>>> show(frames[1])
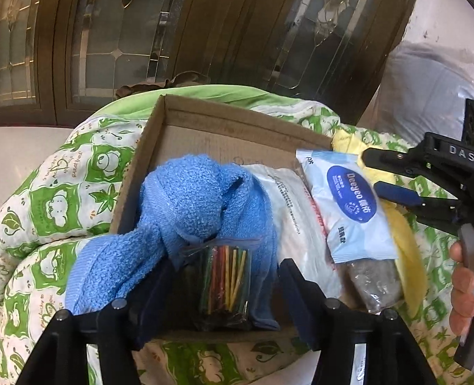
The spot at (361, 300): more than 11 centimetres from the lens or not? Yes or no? Yes
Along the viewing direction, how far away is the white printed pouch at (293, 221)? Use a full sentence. The distance from the camera to the white printed pouch at (293, 221) is 15.3 centimetres.
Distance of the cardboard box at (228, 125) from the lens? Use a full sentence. The cardboard box at (228, 125) sits 22.7 centimetres from the camera.
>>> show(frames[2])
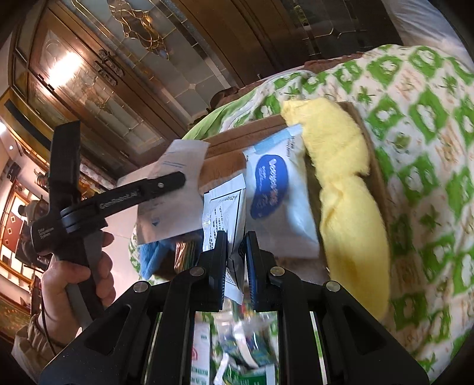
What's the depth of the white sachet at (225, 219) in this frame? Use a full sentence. In this image, the depth of the white sachet at (225, 219) is roughly 13.0 centimetres.
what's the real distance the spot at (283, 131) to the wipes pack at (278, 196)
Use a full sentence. The distance from the spot at (283, 131) to the wipes pack at (278, 196) is 7.7 centimetres.
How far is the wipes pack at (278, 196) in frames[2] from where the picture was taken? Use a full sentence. The z-distance from the camera to the wipes pack at (278, 196) in frames[2] is 15.8 centimetres.
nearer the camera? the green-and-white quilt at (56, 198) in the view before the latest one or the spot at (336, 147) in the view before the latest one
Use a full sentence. Comparing the green-and-white quilt at (56, 198) in the view before the latest one and the spot at (336, 147) in the view before the latest one, the smaller distance from the camera belongs to the green-and-white quilt at (56, 198) in the view before the latest one.
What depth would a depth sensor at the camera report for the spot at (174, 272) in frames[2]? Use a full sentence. The spot at (174, 272) in frames[2] is at a depth of 24.1 centimetres.
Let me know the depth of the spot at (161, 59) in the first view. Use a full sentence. The picture puts the spot at (161, 59) in the first view at a depth of 74.2 centimetres.
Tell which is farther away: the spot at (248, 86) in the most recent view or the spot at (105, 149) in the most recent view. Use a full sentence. As for the spot at (248, 86) in the most recent view and the spot at (105, 149) in the most recent view, the farther away is the spot at (105, 149) in the most recent view.
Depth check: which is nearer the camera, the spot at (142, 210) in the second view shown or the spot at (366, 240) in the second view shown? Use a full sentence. In the comparison between the spot at (142, 210) in the second view shown and the spot at (366, 240) in the second view shown, the closer to the camera is the spot at (366, 240) in the second view shown.
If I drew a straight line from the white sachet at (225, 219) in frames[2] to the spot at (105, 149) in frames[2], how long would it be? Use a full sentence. Going straight from the white sachet at (225, 219) in frames[2] to the spot at (105, 149) in frames[2] covers 218.8 centimetres.
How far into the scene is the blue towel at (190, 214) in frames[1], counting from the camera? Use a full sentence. The distance between the lens and the blue towel at (190, 214) in frames[1] is 11.0 centimetres.
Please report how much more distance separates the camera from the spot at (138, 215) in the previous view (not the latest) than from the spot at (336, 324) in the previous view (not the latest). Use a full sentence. Taking the spot at (336, 324) in the previous view (not the latest) as the reference, the spot at (138, 215) in the previous view (not the latest) is farther away by 6.6 centimetres.
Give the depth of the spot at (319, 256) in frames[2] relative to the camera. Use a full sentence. From where the picture was taken, the spot at (319, 256) in frames[2] is about 13.1 centimetres away.
